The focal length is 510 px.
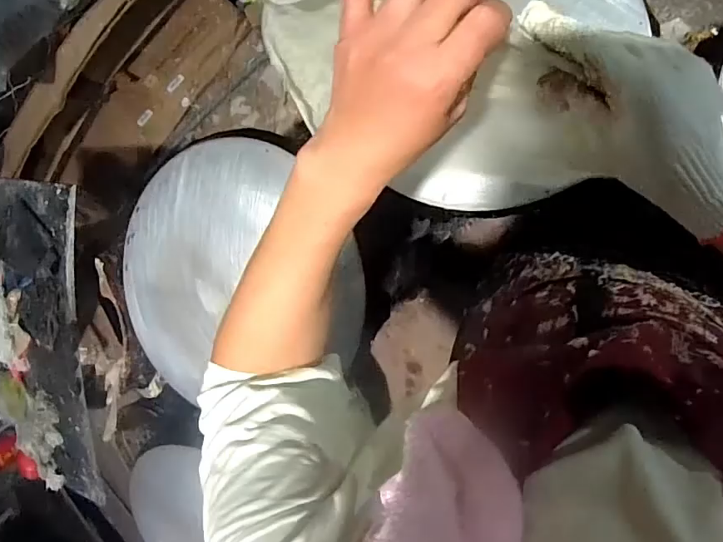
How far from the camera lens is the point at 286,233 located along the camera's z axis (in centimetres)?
31.3

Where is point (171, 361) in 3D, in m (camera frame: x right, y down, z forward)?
(-0.289, 0.124, 0.716)

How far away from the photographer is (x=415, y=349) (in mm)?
1420

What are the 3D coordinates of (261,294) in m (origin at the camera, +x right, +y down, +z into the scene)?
(-0.067, 0.014, 0.334)

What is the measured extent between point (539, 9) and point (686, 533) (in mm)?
284

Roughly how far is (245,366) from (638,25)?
1.750 ft

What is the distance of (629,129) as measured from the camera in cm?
23.1

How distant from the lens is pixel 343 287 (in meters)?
0.635

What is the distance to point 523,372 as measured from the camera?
0.303m

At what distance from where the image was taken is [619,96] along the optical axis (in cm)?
22.3

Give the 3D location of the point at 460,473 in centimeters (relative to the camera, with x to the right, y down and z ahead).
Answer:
(3.8, 8.3, 19.7)

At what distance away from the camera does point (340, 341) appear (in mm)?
641

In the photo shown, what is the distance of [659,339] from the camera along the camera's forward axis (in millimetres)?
297

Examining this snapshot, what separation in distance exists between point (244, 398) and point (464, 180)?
35.5 centimetres

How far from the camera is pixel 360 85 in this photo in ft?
0.819

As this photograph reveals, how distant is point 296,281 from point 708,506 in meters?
0.266
